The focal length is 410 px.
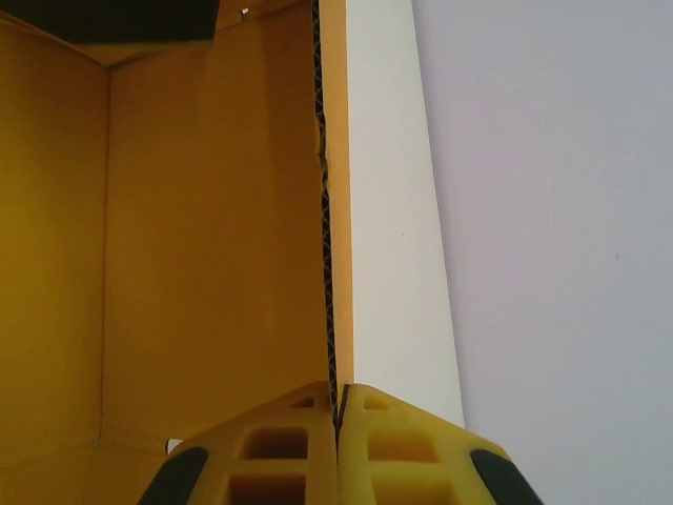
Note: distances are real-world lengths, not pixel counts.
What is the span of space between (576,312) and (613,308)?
0.112 ft

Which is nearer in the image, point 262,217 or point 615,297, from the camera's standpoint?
point 262,217

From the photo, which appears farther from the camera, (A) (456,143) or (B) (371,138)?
(A) (456,143)

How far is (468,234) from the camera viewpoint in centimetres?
48.5

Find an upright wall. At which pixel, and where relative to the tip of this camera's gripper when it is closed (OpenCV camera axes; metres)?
[211,233], offset (-0.045, -0.042, 0.047)

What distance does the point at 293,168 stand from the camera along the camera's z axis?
13.3cm

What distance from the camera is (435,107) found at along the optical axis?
0.48 m

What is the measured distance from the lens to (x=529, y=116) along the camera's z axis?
0.43 meters

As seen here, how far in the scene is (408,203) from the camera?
412 mm

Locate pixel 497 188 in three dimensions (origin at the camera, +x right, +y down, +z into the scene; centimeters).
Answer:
(17.8, -7.0, 45.8)

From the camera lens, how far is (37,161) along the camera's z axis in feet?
0.43

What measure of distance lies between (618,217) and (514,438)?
289 millimetres

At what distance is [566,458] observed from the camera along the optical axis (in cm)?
47.6

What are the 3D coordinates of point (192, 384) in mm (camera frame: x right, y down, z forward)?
(-51, 46, 142)

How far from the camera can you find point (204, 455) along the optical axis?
6.2 centimetres

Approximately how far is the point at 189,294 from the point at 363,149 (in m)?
0.23

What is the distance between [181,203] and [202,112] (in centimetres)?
3.3

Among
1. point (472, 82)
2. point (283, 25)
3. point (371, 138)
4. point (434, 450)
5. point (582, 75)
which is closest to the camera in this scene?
point (434, 450)
